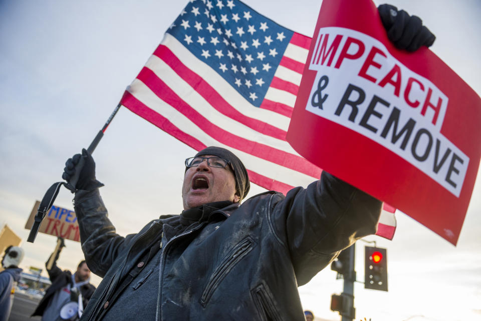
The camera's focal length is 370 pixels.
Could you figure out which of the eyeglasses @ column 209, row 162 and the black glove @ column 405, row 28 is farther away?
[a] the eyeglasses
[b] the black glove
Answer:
a
